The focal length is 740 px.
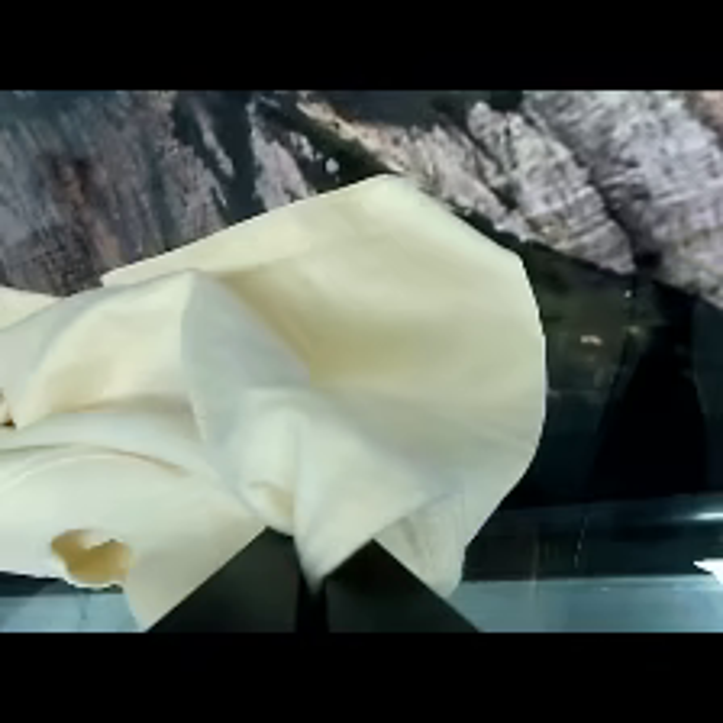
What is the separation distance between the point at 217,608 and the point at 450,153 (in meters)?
0.153

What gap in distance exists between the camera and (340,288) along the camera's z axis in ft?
0.763

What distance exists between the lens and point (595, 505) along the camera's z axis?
0.241 meters

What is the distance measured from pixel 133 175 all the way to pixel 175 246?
0.091ft

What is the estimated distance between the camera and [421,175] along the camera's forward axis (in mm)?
225

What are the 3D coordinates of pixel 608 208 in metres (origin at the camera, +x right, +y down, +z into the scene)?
(0.084, -0.056, 0.211)

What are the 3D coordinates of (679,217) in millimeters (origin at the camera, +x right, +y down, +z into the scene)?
(101, -51, 206)

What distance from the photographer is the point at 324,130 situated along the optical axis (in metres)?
0.230

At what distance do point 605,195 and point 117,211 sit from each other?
0.530 ft

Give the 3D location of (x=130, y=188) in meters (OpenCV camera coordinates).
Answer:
(-0.064, -0.075, 0.259)

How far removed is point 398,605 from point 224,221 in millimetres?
156

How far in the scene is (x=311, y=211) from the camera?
237 millimetres

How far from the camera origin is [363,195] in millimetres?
229

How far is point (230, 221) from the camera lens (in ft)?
0.820

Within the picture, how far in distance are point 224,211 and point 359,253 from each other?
51 mm

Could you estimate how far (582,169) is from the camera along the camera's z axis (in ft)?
0.690

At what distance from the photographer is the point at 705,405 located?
22.1 cm

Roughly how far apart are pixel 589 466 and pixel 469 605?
0.062 meters
